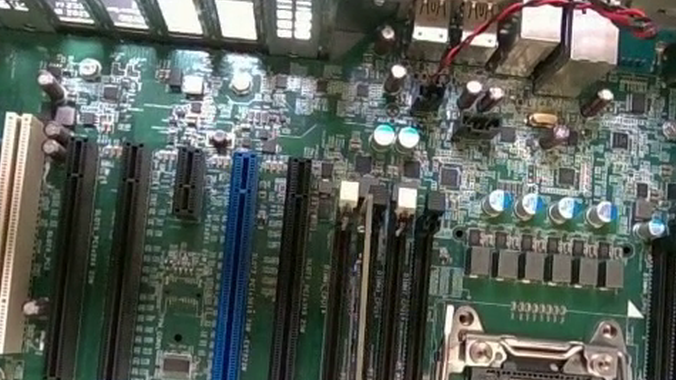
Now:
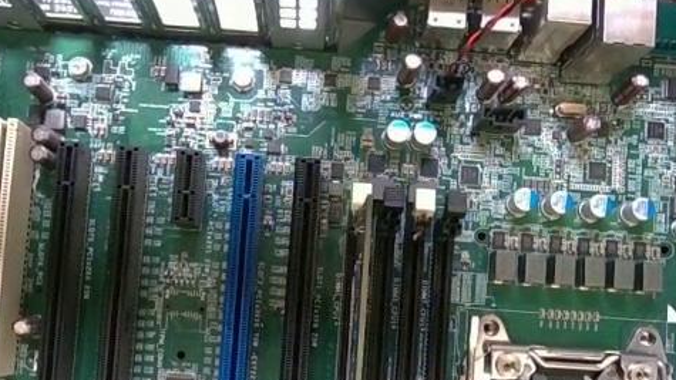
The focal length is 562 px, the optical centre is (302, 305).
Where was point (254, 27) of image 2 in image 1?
[252, 36]
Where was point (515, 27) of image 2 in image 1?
[492, 43]
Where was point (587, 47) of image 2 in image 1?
[556, 63]
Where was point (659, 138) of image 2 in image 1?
[623, 148]
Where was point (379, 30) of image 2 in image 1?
[368, 42]
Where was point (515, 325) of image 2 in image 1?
[488, 316]
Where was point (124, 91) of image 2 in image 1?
[131, 92]
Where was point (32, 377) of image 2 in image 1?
[38, 356]
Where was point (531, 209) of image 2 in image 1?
[505, 210]
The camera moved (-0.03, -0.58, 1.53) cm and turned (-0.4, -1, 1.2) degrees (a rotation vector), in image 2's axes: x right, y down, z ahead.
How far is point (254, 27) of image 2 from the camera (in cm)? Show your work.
In image 1: (252, 36)
Lens distortion: small
With the camera's turn undone = (252, 36) rotated by (0.4, 1, -1.2) degrees = (256, 33)
Parallax in y = 33 − 27 = 6 px, too small to triangulate
Depth by eye ≈ 19.1 cm
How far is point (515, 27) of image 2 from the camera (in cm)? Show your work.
In image 1: (492, 43)
Lens distortion: small
With the camera's turn undone = (492, 43) rotated by (0.4, 1, -1.2) degrees = (498, 33)
Parallax in x = 498 − 515 = -17 px
Pixels from centre = 498 − 302 = 196 px
Depth = (focal length × move right − pixels from centre × move ahead) ÷ parallax = (562 × (-0.03) − 196 × 1.53) ÷ (-17) = (-16.86 − 299.88) ÷ (-17) = -316.74 ÷ (-17) = 18.6 cm
